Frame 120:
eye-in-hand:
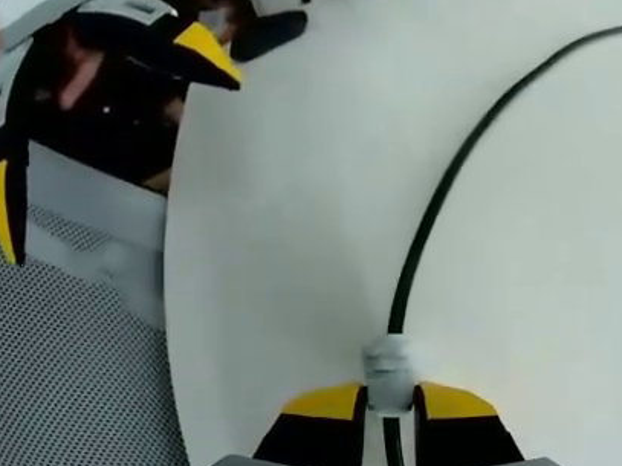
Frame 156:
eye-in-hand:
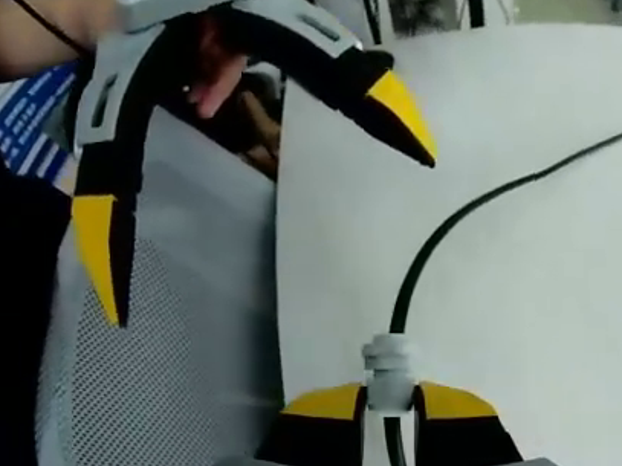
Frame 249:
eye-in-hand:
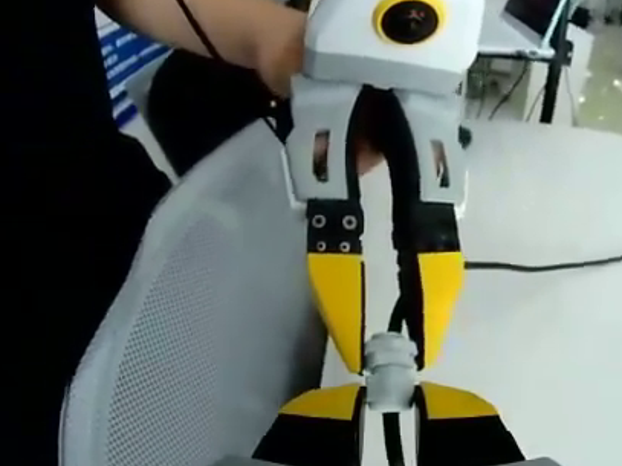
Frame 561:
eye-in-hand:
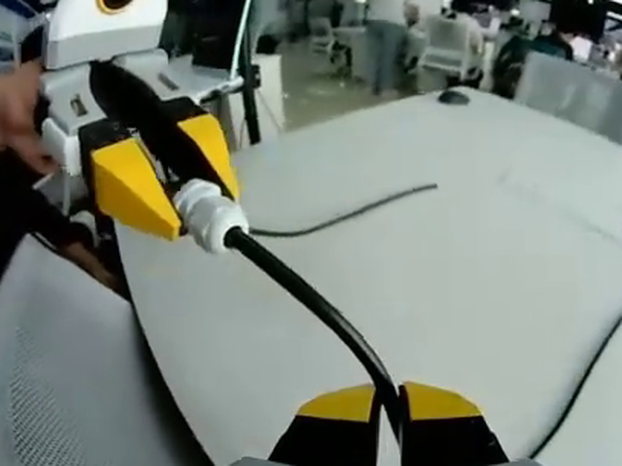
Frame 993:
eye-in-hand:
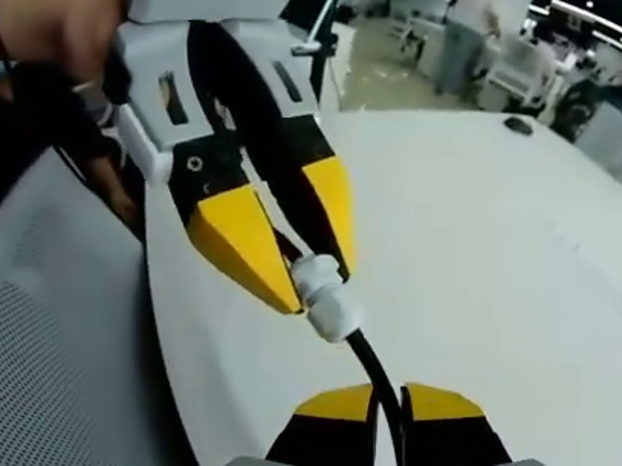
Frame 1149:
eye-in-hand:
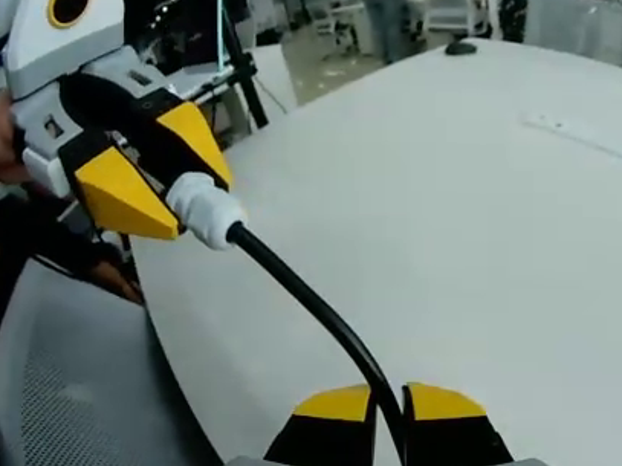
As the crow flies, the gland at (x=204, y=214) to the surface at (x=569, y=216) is 340 millimeters.
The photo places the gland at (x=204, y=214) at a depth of 111 millimeters.
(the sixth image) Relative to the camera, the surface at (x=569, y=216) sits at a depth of 259 millimeters.
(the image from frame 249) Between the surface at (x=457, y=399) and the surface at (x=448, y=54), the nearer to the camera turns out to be the surface at (x=457, y=399).
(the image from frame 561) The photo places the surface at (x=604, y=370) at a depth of 202 millimeters.
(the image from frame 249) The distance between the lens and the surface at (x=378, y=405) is 104 millimeters.
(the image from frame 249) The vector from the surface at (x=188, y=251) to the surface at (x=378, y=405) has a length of 216 millimeters.
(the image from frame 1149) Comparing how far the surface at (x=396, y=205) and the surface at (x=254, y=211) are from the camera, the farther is the surface at (x=254, y=211).
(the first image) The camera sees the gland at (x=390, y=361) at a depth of 109 millimeters.
